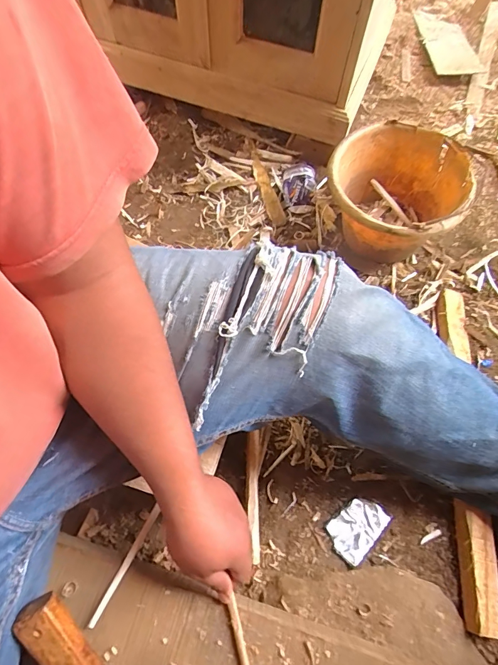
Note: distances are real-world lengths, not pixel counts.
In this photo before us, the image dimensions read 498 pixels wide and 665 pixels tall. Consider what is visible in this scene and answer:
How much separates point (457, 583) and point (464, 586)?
1.7cm

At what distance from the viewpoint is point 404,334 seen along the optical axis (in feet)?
1.372

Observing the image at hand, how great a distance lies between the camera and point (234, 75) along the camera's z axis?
779 mm

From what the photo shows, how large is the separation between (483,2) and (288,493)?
1860mm

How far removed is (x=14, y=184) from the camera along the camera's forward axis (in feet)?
0.657

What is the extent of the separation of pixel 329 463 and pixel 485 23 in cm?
147.6

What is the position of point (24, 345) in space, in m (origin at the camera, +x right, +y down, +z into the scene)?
(-0.149, 0.008, 0.248)

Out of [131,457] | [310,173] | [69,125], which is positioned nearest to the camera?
[69,125]

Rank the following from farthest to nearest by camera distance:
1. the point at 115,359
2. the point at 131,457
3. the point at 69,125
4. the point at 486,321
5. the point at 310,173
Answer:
the point at 310,173 > the point at 486,321 > the point at 131,457 > the point at 115,359 > the point at 69,125

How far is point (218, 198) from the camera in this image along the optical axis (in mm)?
825

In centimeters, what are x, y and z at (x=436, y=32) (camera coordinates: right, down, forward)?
(58.8, -94.2, 116.6)

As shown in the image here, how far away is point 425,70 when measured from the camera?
3.521 ft

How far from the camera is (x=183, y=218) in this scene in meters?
0.803

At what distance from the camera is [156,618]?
1.337ft

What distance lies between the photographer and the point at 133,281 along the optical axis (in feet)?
0.973

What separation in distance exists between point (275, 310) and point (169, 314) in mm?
107

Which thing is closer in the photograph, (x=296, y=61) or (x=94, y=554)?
(x=94, y=554)

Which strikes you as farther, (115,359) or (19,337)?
(115,359)

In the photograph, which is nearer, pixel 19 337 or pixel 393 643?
pixel 19 337

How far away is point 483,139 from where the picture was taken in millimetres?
918

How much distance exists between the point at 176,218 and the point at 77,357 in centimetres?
57.2

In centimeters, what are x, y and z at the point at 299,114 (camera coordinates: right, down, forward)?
(10.6, -45.7, 77.9)

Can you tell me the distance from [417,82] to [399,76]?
60 millimetres
